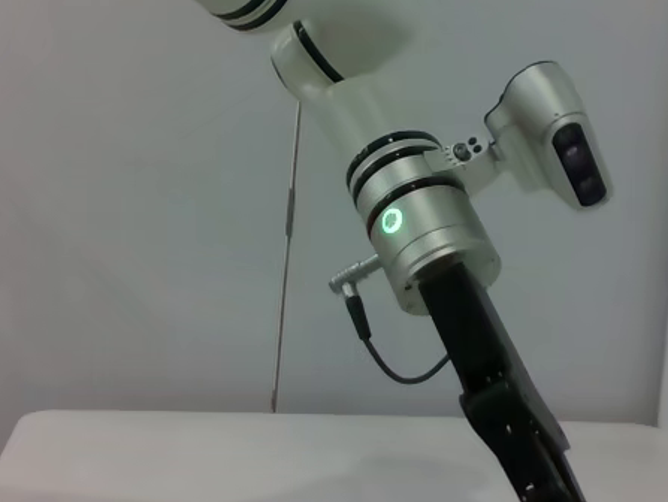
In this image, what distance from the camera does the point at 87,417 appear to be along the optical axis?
720 mm

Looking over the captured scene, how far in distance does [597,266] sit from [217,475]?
38.6cm

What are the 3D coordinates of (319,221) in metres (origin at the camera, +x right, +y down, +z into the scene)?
(-0.013, -0.025, 0.766)

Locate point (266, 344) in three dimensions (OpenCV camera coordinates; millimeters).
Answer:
(-57, 79, 773)

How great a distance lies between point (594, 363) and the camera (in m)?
0.82

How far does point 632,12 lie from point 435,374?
36.1 cm

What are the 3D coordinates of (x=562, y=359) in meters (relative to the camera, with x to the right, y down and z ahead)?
(0.206, 0.097, 0.811)

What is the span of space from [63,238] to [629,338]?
50.1 cm

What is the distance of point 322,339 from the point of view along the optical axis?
2.550 ft

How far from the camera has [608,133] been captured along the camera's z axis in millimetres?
792

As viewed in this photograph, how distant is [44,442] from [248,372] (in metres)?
0.18

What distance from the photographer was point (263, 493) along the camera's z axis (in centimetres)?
61.5

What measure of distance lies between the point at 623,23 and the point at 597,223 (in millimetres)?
177

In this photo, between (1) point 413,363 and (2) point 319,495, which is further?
(1) point 413,363

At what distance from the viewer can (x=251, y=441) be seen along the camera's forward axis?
700 millimetres

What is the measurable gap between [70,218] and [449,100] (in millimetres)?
328

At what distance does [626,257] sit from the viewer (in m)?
0.81

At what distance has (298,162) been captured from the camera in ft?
2.49

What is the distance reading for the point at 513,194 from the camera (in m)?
0.79

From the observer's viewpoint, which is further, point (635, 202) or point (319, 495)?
point (635, 202)
